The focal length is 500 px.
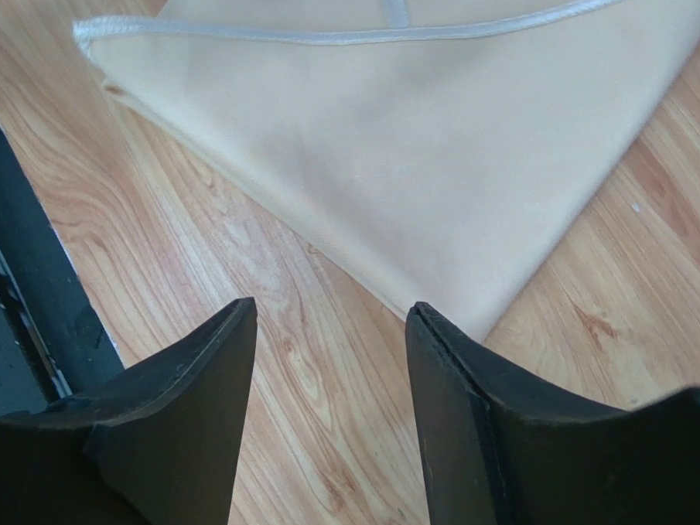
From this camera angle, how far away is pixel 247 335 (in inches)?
5.56

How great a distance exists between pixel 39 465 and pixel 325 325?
192 millimetres

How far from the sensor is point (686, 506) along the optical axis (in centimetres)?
3.7

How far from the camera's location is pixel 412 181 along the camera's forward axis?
0.805ft

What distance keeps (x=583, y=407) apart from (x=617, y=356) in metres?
0.184

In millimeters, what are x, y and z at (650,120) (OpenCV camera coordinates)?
(147, -70, 247)

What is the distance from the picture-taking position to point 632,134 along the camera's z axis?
0.807ft

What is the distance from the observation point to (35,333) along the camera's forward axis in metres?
0.244

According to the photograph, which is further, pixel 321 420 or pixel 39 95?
pixel 39 95

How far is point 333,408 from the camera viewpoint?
0.233 meters

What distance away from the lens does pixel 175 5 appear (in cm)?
25.7

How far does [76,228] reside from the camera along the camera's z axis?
24.5 cm

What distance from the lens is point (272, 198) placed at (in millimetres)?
245

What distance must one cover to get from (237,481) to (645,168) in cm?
24.5

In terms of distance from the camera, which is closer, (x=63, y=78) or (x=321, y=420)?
(x=321, y=420)

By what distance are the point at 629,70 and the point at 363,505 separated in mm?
246

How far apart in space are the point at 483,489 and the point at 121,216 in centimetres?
22.6

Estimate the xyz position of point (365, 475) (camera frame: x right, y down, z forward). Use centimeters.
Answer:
(0.7, 9.8, 23.0)

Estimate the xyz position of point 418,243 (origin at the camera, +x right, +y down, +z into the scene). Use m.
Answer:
(0.033, -0.009, 0.242)

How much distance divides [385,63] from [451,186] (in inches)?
2.83
